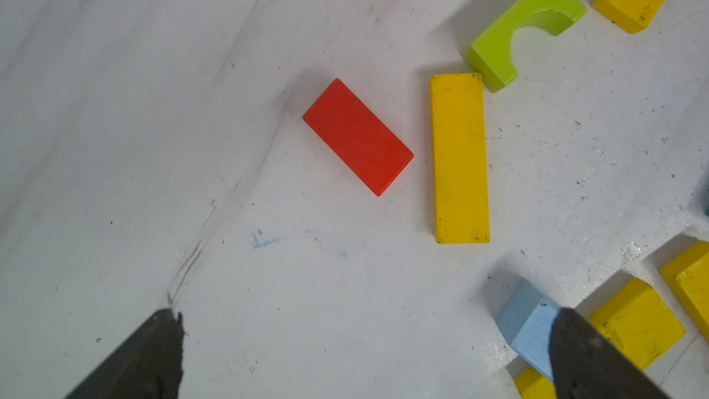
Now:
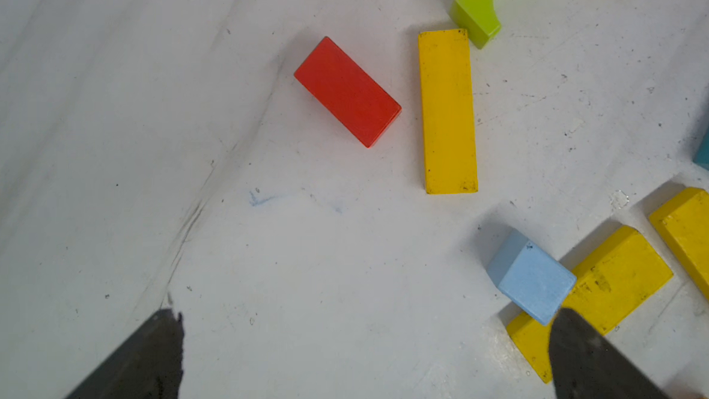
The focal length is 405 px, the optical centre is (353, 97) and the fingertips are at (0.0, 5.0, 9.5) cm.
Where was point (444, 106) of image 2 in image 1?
[457, 153]
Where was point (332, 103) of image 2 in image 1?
[342, 148]
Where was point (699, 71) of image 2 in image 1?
out of view
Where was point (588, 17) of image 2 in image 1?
[603, 63]
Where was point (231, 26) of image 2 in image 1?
[235, 59]
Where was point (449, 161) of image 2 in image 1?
[461, 209]
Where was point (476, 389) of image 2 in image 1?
out of view
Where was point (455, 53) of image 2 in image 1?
[469, 98]
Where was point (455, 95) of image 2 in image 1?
[468, 142]
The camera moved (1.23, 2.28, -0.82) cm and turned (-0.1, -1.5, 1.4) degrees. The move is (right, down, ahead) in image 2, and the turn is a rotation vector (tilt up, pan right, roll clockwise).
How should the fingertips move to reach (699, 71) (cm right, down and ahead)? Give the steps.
Same point in image 1: out of view, so can't triangulate
Depth: about 24.1 cm
Right of the camera = (x - centre x) * depth / focal length = (699 - 353) * 24.1 / 405 = 20.6 cm
Down from the camera = (y - centre y) * depth / focal length = (71 - 97) * 24.1 / 405 = -1.5 cm
Offset = (right, down, depth) - fingertips = (20.6, -1.5, 24.1) - (0.0, 5.0, 9.5) = (20.6, -6.5, 14.6) cm
Would closing now pinch that exact spot? no
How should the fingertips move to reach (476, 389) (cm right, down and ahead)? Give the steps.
Same point in image 1: out of view, so can't triangulate
Depth: about 23.6 cm
Right of the camera: about 7.1 cm
Down from the camera: about 15.9 cm
Offset = (right, down, depth) - fingertips = (7.1, 15.9, 23.6) - (0.0, 5.0, 9.5) = (7.1, 10.9, 14.1) cm
Would closing now pinch that exact spot? no
